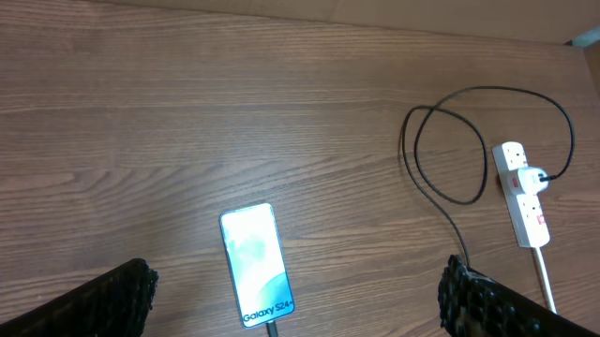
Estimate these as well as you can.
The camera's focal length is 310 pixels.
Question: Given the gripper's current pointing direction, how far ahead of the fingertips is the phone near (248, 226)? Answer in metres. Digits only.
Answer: 0.283

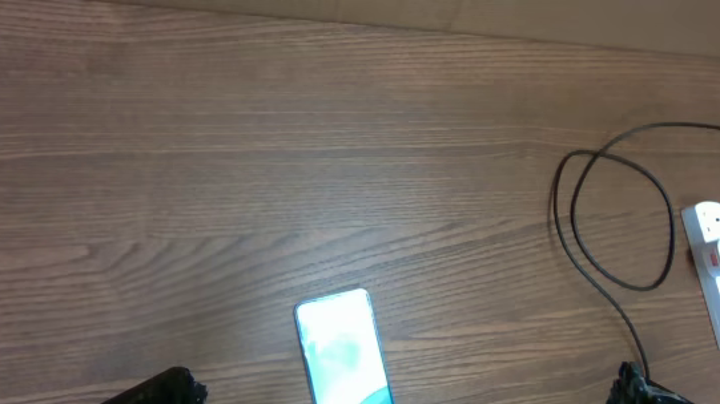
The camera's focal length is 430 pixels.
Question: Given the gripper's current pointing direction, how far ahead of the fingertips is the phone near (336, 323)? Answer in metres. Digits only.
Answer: 0.282

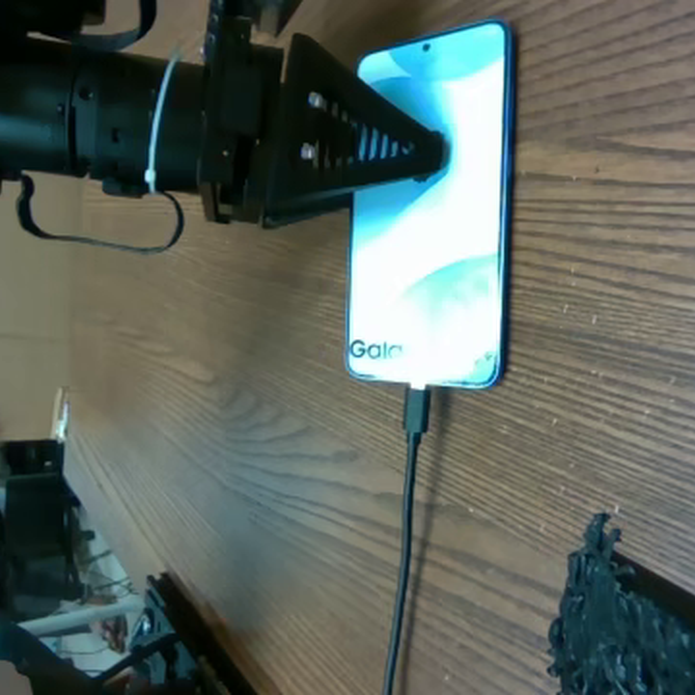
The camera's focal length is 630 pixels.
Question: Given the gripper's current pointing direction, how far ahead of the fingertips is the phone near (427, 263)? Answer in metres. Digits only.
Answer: 0.213

